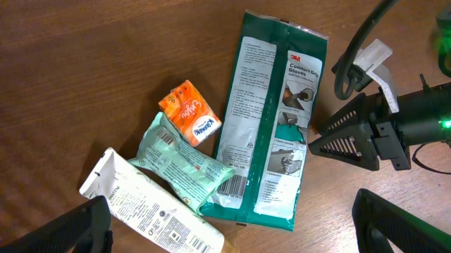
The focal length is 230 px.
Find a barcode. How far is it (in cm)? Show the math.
Location: (232, 187)
Edges: (229, 195), (235, 175)
Apparent size = √((235 - 229)² + (195 - 175)²) = 21 px
Physical size ≈ 2.9 cm
Distance = focal length × physical size / apparent size = 230 × 2.9 / 21 = 31.8 cm
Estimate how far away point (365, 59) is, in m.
0.236
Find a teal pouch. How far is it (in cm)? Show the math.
Location: (280, 53)
Edges: (246, 222), (291, 23)
Apparent size = √((291 - 246)² + (222 - 23)²) = 204 px
Physical size ≈ 30.2 cm
Distance = focal length × physical size / apparent size = 230 × 30.2 / 204 = 34.0 cm
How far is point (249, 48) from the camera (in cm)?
33.4
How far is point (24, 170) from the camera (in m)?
0.287
